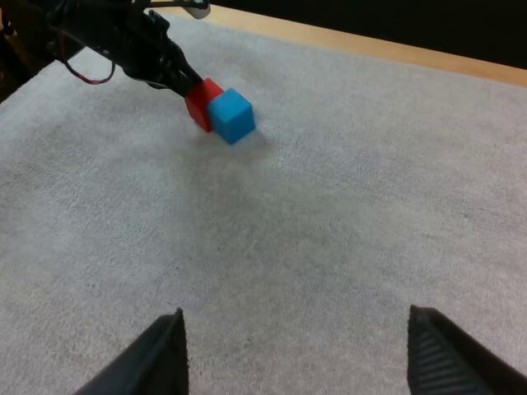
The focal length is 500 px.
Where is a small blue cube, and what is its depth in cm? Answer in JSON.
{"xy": [231, 115], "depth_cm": 55.7}
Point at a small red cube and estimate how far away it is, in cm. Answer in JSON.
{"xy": [203, 92], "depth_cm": 58.1}
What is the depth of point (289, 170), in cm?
55.1
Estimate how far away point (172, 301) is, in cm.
47.6
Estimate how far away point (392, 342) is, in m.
0.418
